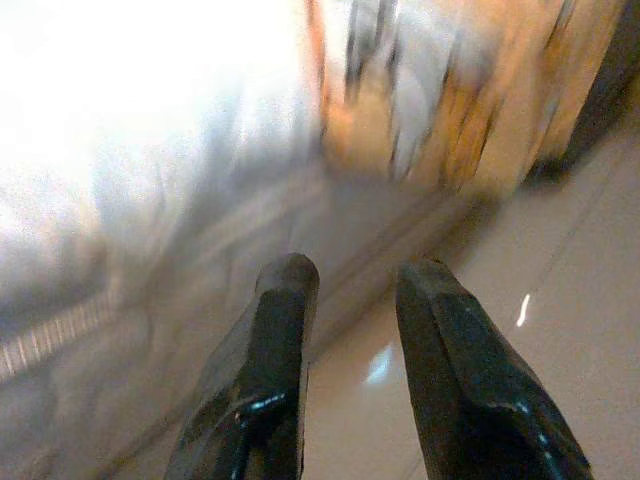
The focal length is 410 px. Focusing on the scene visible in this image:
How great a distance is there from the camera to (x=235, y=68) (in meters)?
0.28

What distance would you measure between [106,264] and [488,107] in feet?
1.41

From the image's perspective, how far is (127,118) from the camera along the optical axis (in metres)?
0.23

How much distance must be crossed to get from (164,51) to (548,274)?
971 millimetres

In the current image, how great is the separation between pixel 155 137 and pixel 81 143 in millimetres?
38

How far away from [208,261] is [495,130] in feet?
1.30

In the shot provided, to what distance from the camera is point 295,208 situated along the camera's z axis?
313 mm

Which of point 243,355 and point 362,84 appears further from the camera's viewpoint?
point 362,84

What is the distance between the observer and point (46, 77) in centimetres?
23.1

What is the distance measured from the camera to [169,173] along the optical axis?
23.6 centimetres

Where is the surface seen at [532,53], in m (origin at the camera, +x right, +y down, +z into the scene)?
(0.247, -0.227, 0.477)

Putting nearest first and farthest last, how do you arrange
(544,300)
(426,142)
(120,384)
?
(120,384), (426,142), (544,300)

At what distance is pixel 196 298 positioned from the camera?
27.6 cm

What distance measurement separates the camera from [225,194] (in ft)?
0.86

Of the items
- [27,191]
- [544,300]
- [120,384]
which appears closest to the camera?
[27,191]

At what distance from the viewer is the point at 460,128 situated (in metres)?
0.45

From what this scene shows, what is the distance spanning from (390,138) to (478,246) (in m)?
0.72

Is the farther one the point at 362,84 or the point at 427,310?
the point at 362,84

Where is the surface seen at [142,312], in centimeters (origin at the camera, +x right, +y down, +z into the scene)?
(-11.0, 4.1, 24.4)

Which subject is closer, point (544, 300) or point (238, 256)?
point (238, 256)

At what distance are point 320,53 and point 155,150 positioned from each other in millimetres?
152

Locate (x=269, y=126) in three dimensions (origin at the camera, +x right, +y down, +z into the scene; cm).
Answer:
(-3.8, -8.1, 27.9)

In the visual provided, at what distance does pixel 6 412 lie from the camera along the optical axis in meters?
0.21
